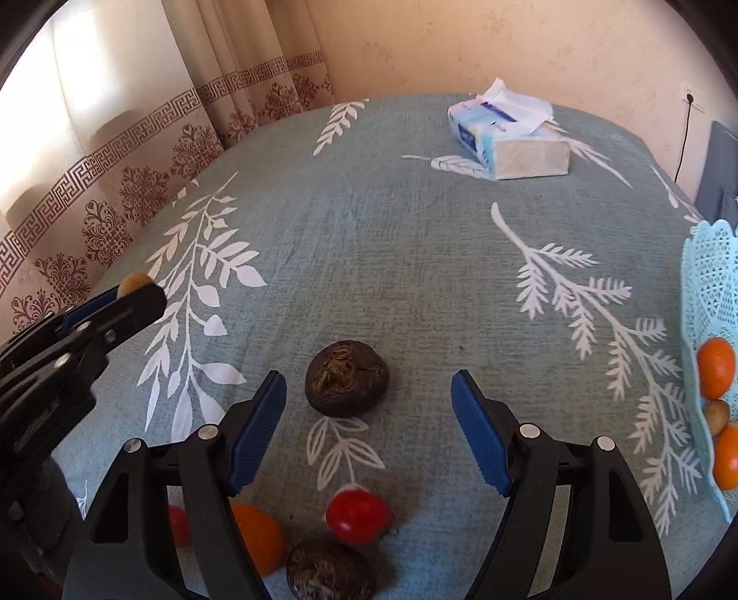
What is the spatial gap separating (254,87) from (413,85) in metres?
0.560

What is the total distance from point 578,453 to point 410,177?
254 millimetres

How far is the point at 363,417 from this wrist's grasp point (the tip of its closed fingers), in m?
0.022

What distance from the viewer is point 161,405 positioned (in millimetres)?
160

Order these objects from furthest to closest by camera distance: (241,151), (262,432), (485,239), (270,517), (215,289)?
(241,151), (215,289), (485,239), (270,517), (262,432)

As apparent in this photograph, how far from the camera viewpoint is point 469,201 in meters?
0.212

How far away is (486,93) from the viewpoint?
250 millimetres

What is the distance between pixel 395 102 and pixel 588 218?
1.105ft

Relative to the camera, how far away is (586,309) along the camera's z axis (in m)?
0.136

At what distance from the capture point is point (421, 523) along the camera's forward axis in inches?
3.80

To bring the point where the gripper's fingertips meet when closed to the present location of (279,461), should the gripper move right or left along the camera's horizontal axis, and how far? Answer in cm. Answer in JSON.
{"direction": "left", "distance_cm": 4.7}

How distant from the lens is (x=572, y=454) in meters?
0.060

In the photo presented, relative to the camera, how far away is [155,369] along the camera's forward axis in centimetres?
18.2

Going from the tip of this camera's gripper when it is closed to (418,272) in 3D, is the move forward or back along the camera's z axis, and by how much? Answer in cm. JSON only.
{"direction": "forward", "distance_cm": 5.4}

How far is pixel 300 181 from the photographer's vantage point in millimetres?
297

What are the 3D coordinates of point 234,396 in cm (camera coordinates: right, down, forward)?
(-8.2, 5.8, 15.6)

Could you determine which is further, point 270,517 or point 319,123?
point 319,123

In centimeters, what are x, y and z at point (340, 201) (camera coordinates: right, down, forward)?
(-2.3, -9.4, 25.1)

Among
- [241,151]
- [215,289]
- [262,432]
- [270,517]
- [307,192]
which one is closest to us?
[262,432]

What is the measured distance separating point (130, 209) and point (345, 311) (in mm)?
496

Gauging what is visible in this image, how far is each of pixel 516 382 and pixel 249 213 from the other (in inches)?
11.42

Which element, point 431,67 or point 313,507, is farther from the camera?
point 431,67

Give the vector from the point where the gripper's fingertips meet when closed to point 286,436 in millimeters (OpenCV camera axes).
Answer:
(-44, 35, 7)

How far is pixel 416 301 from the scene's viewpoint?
6.72 inches

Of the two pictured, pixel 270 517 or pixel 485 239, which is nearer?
pixel 270 517

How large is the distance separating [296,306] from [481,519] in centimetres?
16.7

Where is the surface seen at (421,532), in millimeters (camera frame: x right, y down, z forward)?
(25, 102, 94)
